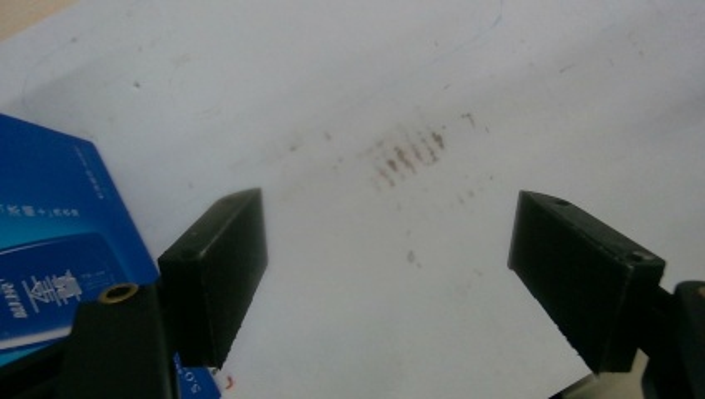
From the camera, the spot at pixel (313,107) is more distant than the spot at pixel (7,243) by 126 mm.
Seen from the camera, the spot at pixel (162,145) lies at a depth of 311 mm.
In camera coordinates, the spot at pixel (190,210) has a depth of 308 mm.
